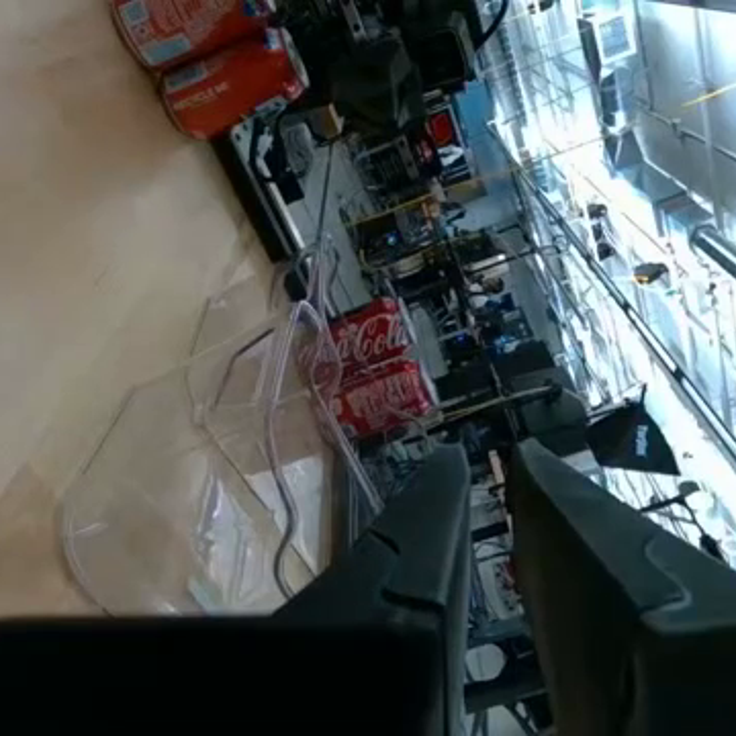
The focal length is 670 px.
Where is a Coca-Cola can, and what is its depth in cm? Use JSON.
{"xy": [385, 399], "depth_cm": 69.3}
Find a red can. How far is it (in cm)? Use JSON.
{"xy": [185, 41], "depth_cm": 53.5}
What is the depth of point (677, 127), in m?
4.366
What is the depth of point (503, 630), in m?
3.352
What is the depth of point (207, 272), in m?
0.538
